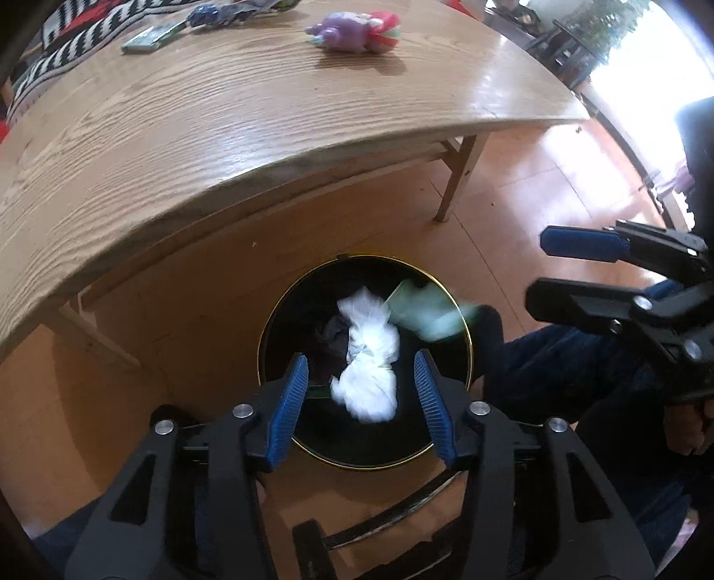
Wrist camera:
(1) depth of the green plastic tray @ (x=424, y=312)
Use a full sentence.
Solution: The z-distance from the camera to the green plastic tray @ (x=424, y=312) is 31.7 centimeters.
(2) The wooden table @ (x=222, y=133) is it farther from camera than the spot at pixel (x=553, y=128)? Yes or no?
Solution: no
(3) Let me know the depth of the crumpled white tissue @ (x=367, y=362). Use a full sentence.
Solution: The estimated depth of the crumpled white tissue @ (x=367, y=362) from the camera is 29.5 centimeters.
(4) how far away is the spot at pixel (x=392, y=207) from the crumpled white tissue @ (x=367, y=362)
Use a full sentence.
Solution: The vector from the crumpled white tissue @ (x=367, y=362) to the spot at pixel (x=392, y=207) has a length of 46.0 centimeters.
(5) From the camera, how far is the spot at pixel (x=419, y=210)? Use a full sentence.
Solution: The camera sees the spot at pixel (x=419, y=210) at a depth of 66.1 centimeters.
(6) How far from the camera would you say the spot at pixel (x=263, y=149) is? Use a full sentence.
Solution: From where the picture was taken, the spot at pixel (x=263, y=149) is about 11.9 centimeters away.
